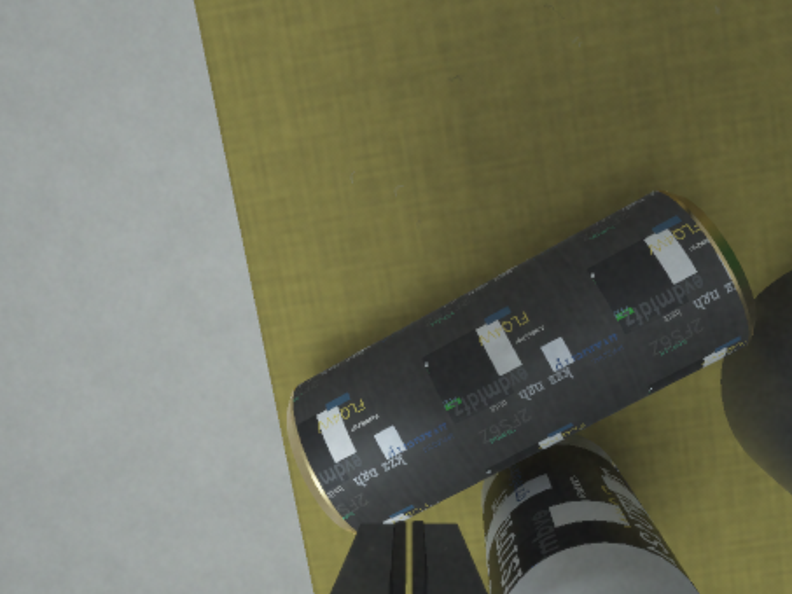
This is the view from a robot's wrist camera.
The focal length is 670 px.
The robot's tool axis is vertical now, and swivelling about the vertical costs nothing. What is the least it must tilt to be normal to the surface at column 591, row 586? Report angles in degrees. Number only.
68
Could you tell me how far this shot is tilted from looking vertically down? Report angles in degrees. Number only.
8
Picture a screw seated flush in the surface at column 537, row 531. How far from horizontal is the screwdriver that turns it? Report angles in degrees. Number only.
0
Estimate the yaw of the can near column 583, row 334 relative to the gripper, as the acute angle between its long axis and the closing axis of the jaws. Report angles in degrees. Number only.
29
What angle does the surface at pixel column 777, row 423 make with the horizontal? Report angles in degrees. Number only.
89
